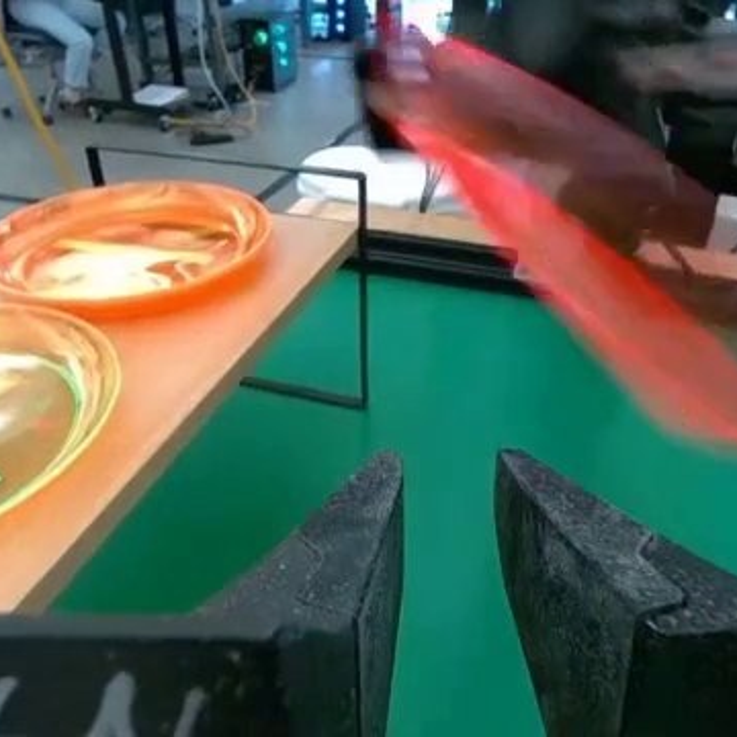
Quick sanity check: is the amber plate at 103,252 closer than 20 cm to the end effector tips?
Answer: No.
